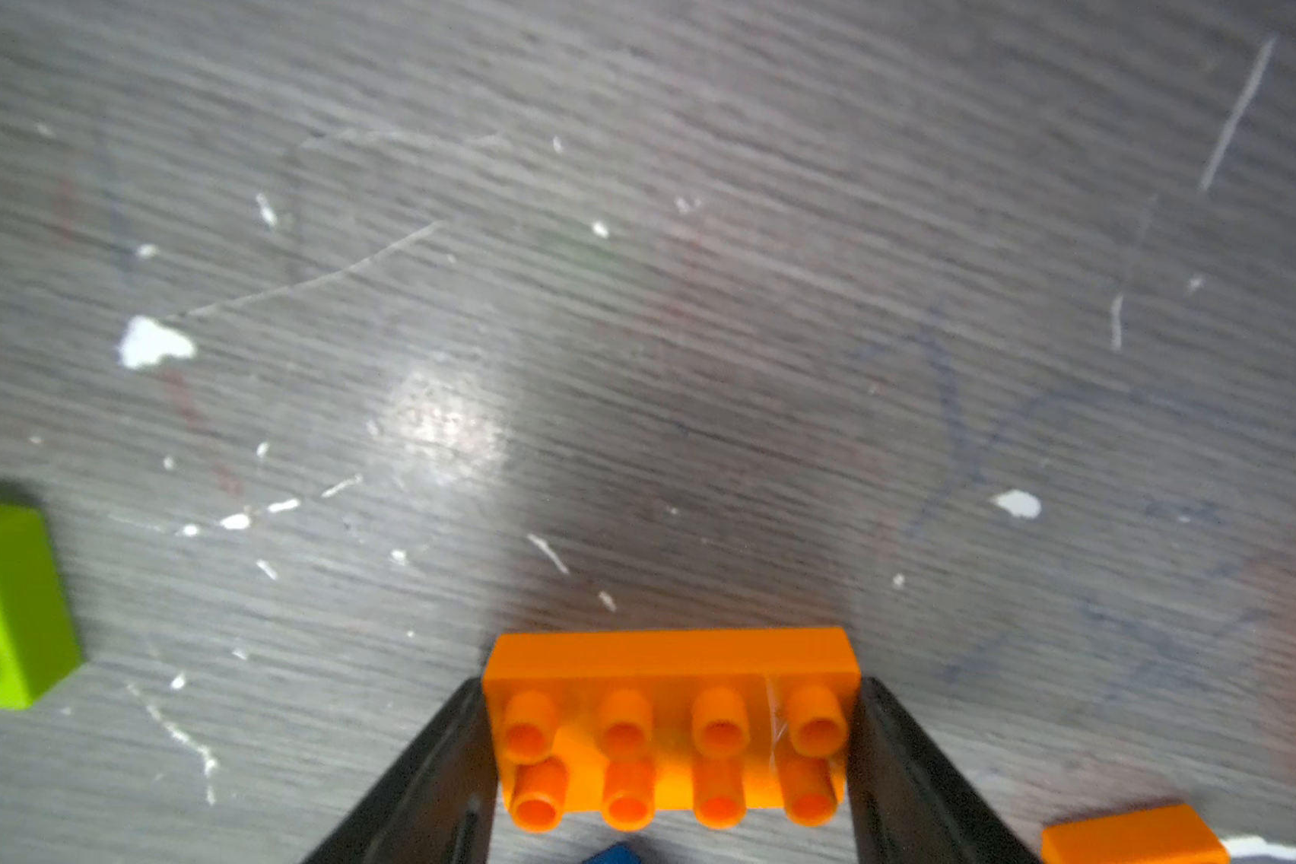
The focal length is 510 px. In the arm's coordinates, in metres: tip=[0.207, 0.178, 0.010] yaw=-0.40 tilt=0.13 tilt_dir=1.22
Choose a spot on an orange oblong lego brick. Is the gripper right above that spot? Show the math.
Orange oblong lego brick: at (690, 719)
Spot straight below the gripper: (692, 701)
Gap right in the image: about -0.001 m
Gap up in the image: about 0.004 m
Image right, in the arm's axes = (cos(yaw), sin(yaw)) = (cos(-0.40), sin(-0.40)) = (0.921, -0.389)
Image up, in the arm's axes = (-sin(yaw), cos(yaw)) = (0.389, 0.921)
Move = gap right * image right + gap up * image up = -0.001 * (0.921, -0.389) + 0.004 * (0.389, 0.921) = (0.001, 0.004) m
New position = tip + move = (0.207, 0.178) + (0.001, 0.004) = (0.208, 0.182) m
Length of the move = sqrt(0.001^2 + 0.004^2) = 0.004 m
Lined up (within 0.02 m)? 0.004 < 0.02, so yes
